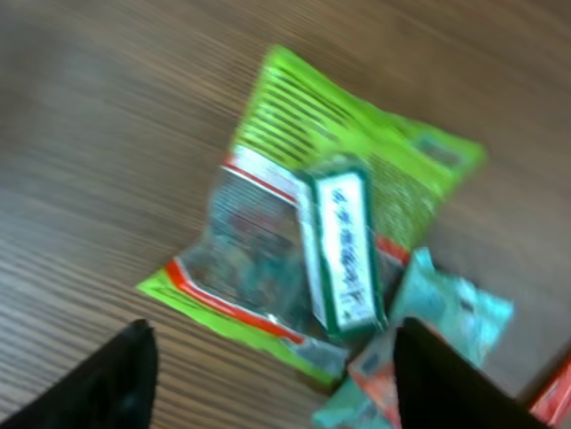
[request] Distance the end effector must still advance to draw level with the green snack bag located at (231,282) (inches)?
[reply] 4.7 in
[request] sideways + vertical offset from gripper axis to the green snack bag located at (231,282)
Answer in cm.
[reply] left: 2.5 cm and down: 7.8 cm
